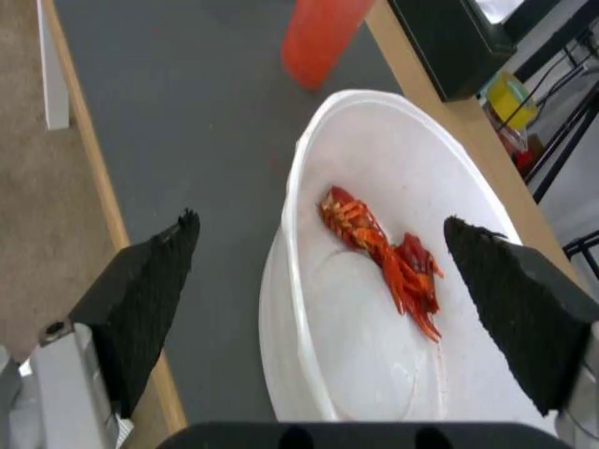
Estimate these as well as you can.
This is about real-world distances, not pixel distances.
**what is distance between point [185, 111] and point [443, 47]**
17.5 in.

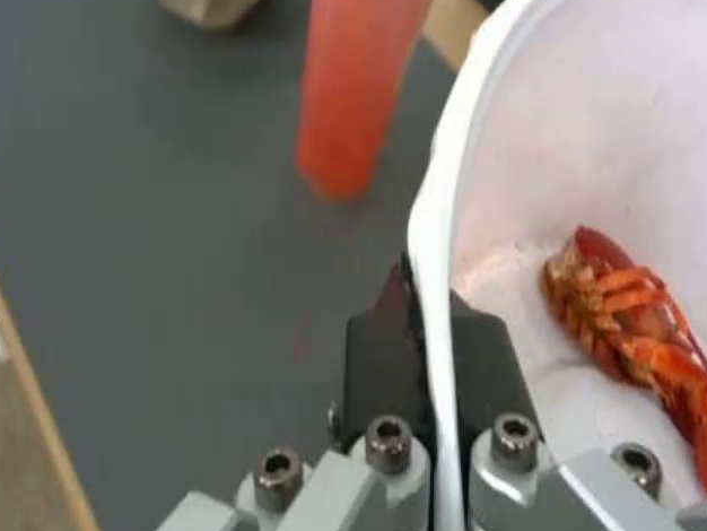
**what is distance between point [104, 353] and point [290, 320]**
3.9 in.

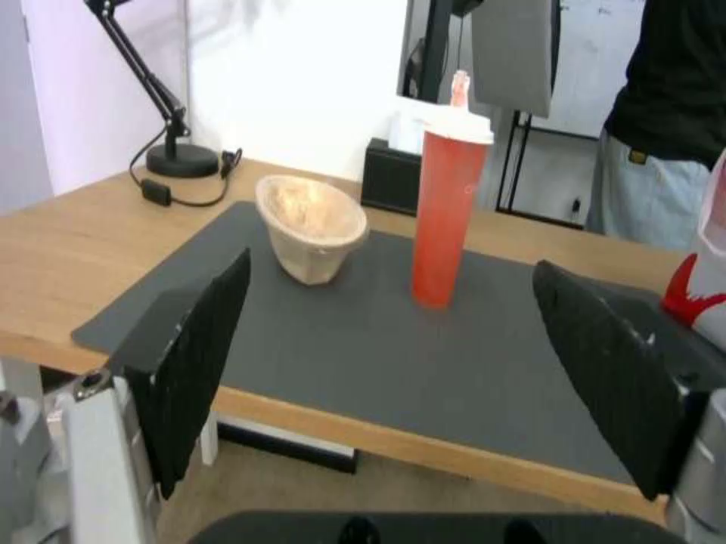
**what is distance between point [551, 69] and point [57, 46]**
77.5 in.

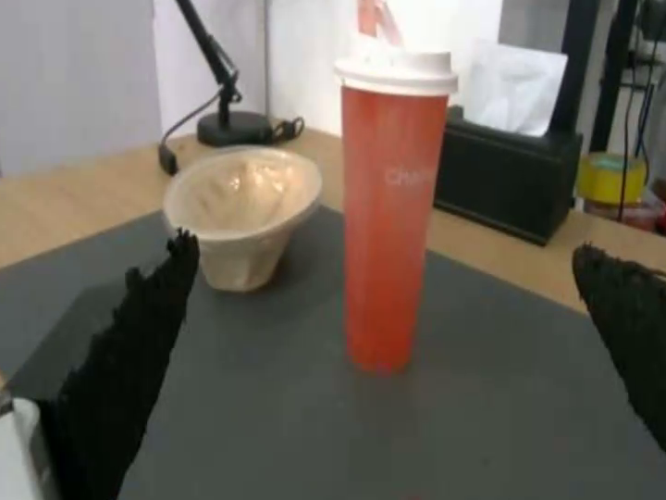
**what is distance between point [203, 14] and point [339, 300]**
32.8 in.

